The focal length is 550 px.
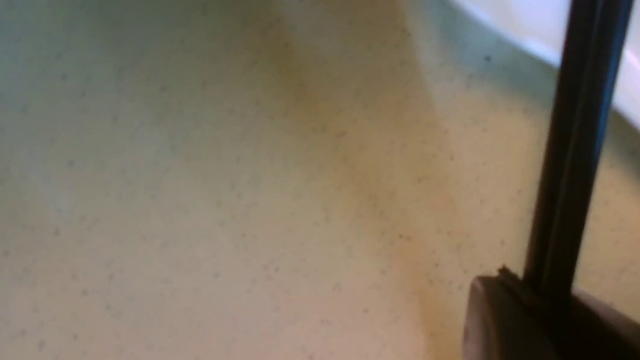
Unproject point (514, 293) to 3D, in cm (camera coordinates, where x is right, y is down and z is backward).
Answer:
(3.6, 2.1, -10.1)

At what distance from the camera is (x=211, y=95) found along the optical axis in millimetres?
157

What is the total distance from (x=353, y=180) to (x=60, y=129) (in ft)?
0.294

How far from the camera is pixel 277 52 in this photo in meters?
0.149

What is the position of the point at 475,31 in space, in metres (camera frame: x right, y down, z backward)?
(0.042, -0.040, -0.147)

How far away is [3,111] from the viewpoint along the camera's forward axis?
0.515 feet

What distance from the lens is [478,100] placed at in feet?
0.529

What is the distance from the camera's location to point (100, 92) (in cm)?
15.5

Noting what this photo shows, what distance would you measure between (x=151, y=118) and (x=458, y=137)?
0.303 ft

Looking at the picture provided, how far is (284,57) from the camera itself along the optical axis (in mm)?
150

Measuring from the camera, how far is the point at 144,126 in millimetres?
162

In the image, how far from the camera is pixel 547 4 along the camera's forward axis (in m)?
0.142

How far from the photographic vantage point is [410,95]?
0.523ft

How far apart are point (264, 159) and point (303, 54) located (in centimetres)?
3.8

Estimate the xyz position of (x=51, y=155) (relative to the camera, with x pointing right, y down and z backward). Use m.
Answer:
(-0.081, -0.007, -0.167)

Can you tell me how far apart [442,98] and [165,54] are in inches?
3.11

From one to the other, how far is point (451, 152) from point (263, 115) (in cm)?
6.0
